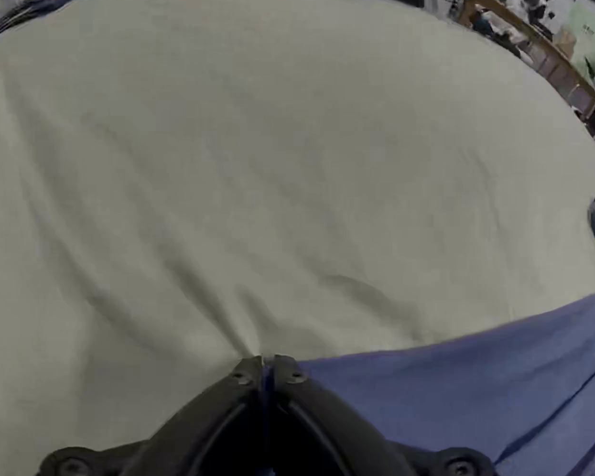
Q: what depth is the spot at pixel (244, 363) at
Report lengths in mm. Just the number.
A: 101
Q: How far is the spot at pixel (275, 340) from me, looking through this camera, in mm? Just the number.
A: 114
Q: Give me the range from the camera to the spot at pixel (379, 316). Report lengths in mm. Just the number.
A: 131
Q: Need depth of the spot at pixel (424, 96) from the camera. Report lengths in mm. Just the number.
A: 248
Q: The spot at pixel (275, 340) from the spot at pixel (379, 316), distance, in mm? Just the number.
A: 54
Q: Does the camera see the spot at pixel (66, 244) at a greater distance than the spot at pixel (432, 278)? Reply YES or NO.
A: NO
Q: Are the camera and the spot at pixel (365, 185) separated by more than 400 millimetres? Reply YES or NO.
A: NO
